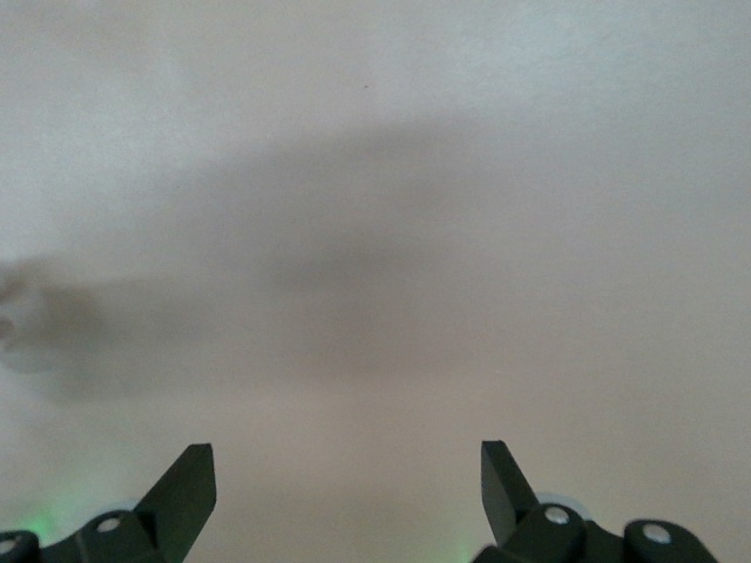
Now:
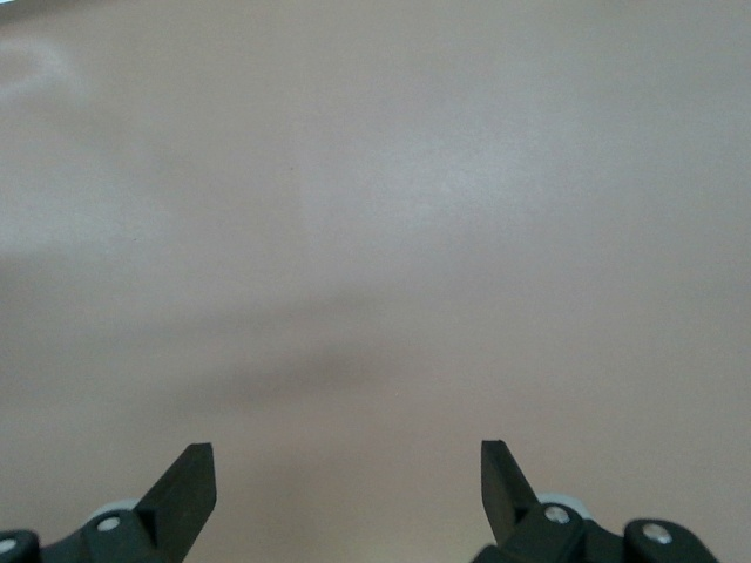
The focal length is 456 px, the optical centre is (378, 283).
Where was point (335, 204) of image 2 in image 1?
[424, 141]
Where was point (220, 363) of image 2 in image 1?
[288, 330]
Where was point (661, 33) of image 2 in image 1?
out of view
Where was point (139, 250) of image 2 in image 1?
[184, 202]
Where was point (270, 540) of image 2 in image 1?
[350, 500]
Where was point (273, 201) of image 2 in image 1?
[342, 138]
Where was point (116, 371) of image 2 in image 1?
[179, 333]
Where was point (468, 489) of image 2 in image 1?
[572, 475]
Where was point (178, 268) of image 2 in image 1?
[232, 223]
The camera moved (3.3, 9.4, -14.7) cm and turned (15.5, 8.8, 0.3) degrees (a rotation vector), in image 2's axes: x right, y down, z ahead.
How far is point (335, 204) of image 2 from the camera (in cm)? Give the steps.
Match in image 1: (424, 141)
Lens distortion: small
Corrected for the turn = (424, 141) rotated by (-15.5, -8.8, -0.3) degrees = (352, 269)
Shift in y = 269 - 204 = 65 px
Pixels from centre = 269 - 283 = -14 px
Depth = (focal length × move down - pixels from centre × move ahead) / shift = (456 × 9.4 - (-14) × (-14.7)) / 65 = (4286.4 - 205.8) / 65 = 4080.6 / 65 = 62.8 cm
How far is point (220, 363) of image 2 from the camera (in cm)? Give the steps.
Match in image 1: (288, 330)
Lens distortion: small
Corrected for the turn = (288, 330) rotated by (-15.5, -8.8, -0.3) degrees = (203, 468)
Shift in y = 468 - 363 = 105 px
Pixels from centre = 468 - 283 = 185 px
Depth = (focal length × move down - pixels from centre × move ahead) / shift = (456 × 9.4 - 185 × (-14.7)) / 105 = (4286.4 - (-2719.5)) / 105 = 7005.9 / 105 = 66.7 cm
